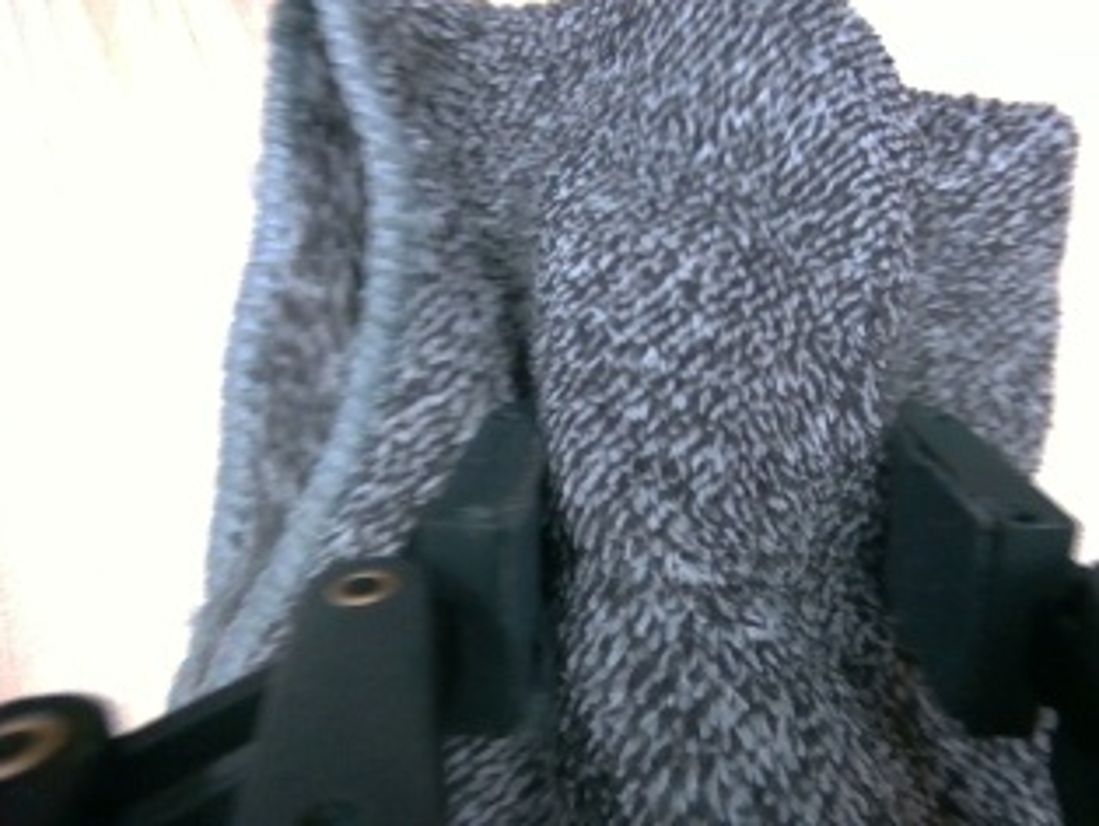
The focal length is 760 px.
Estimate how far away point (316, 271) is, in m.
0.099
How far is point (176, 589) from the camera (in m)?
0.108
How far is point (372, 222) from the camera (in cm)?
9.9
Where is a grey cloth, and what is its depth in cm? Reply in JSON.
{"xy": [628, 208], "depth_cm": 9.2}
